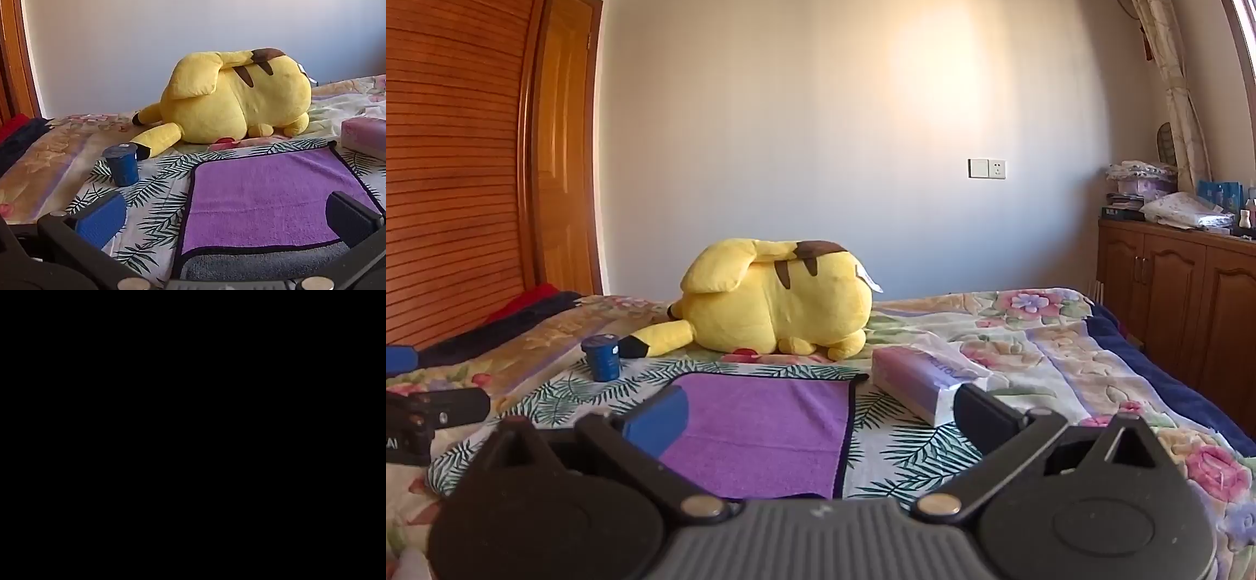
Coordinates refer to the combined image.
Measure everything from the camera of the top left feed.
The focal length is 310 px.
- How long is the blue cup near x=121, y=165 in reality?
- Approximately 8.2 cm.
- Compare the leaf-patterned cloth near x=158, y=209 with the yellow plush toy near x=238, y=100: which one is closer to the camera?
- The leaf-patterned cloth is the nearer one.
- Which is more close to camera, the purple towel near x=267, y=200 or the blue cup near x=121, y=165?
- It looks like the purple towel is nearer.
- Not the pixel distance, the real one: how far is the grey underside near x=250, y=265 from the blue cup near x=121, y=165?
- It's about 32.1 cm.
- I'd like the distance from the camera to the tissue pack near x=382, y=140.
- That's 53.5 cm.
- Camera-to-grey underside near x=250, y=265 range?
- 31.8 cm.
